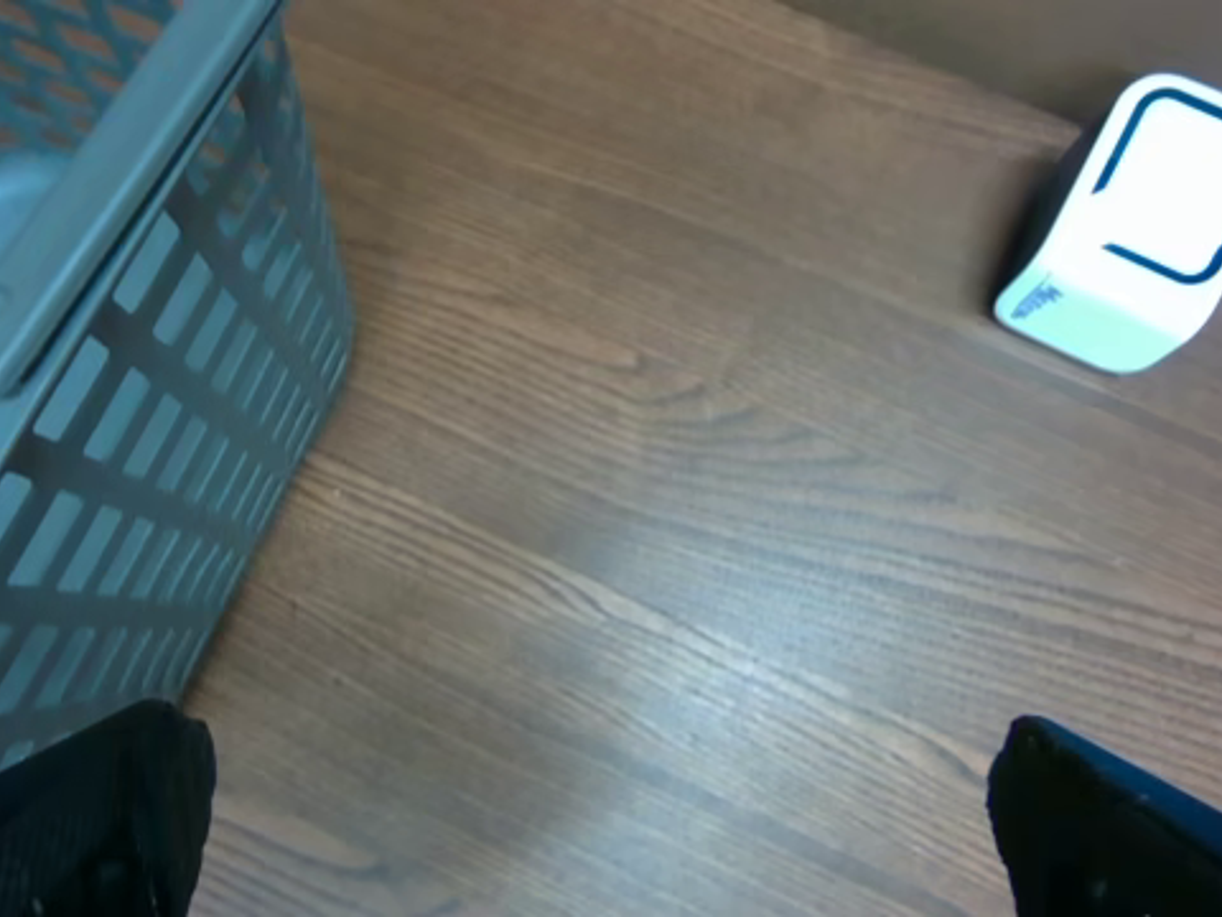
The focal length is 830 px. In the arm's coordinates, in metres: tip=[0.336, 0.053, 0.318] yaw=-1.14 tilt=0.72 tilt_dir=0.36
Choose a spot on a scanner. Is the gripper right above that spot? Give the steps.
Scanner: at (1151, 215)
Going straight down, the gripper lands at: (545, 699)
Gap right in the picture ≈ 0.295 m
Gap up in the picture ≈ 0.237 m
Picture right, in the arm's axes = (cos(yaw), sin(yaw)) = (cos(-1.14), sin(-1.14)) = (0.418, -0.909)
Picture up, in the arm's axes = (-sin(yaw), cos(yaw)) = (0.909, 0.418)
Move = gap right × picture right + gap up × picture up = 0.295 × (0.418, -0.909) + 0.237 × (0.909, 0.418) = (0.339, -0.169) m
Goal = tip + move = (0.336, 0.053) + (0.339, -0.169) = (0.675, -0.116) m
Distance to move = √(0.339² + (-0.169)²) = 0.379 m
Lined up (within 0.02 m)? 0.379 ≥ 0.02, so no
